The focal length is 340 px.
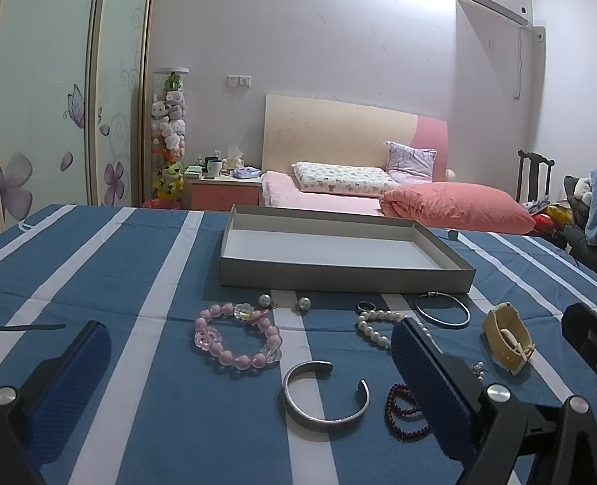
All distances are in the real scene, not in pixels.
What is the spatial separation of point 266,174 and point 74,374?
2265 millimetres

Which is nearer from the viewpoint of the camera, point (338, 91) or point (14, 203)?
point (14, 203)

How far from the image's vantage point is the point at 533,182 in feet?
7.623

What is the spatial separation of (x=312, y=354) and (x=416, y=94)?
262.4 centimetres

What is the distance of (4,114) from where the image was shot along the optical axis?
2.281ft

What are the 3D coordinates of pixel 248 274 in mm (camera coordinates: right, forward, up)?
(-54, 365, -35)

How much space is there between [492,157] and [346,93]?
4.977 ft

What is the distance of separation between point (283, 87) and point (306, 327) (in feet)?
7.375

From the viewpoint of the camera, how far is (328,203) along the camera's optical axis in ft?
6.044

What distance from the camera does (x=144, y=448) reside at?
0.166 metres

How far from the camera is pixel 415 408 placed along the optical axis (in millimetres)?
224

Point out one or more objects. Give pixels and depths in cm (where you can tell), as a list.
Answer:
- pink bead bracelet [238, 344]
- silver cuff [326, 402]: 23.2 cm
- empty grey tray [343, 278]: 37.9 cm

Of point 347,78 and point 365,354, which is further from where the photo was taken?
point 347,78

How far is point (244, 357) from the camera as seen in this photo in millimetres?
254

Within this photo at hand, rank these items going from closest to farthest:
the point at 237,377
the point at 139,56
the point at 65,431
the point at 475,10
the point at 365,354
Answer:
the point at 65,431 < the point at 237,377 < the point at 365,354 < the point at 139,56 < the point at 475,10

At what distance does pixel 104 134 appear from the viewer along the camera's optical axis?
1.515 metres

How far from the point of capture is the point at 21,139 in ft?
2.683

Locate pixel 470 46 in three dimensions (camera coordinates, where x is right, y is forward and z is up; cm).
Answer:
(155.4, 229.6, 164.5)
